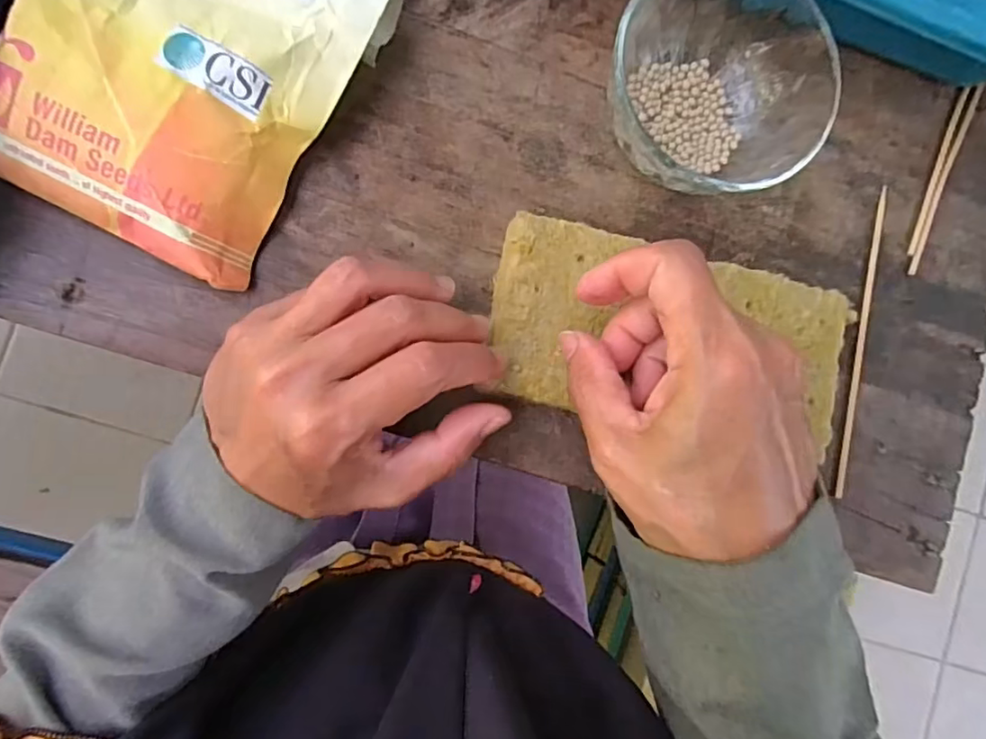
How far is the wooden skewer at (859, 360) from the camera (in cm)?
26.9
